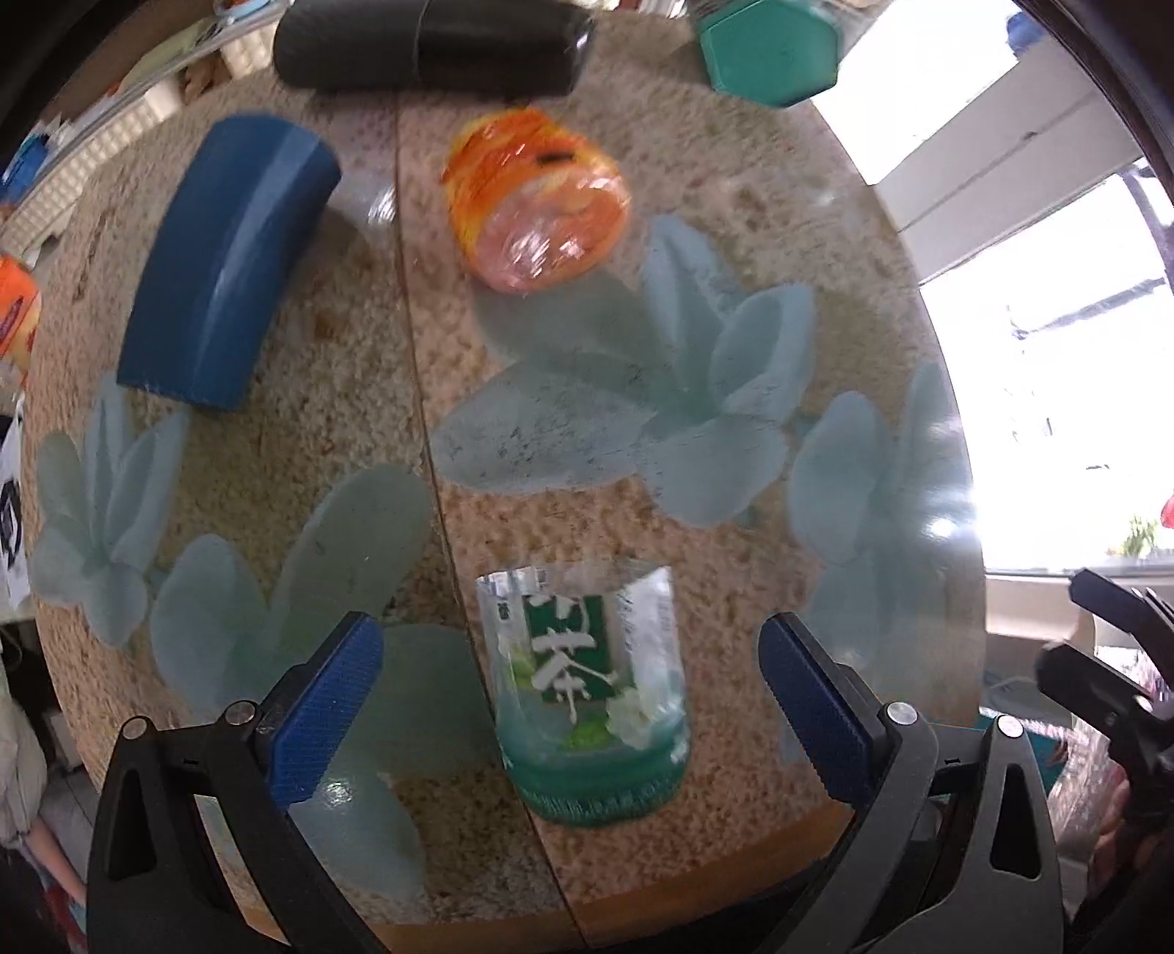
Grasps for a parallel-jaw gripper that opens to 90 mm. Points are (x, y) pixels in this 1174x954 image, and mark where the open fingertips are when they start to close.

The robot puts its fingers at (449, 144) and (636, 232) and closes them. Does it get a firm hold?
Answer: Yes

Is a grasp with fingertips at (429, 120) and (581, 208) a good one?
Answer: No

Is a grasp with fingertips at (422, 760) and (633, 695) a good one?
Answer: No

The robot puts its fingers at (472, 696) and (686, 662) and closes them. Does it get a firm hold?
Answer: Yes

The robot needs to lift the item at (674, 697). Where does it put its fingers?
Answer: [[459, 694], [697, 664]]

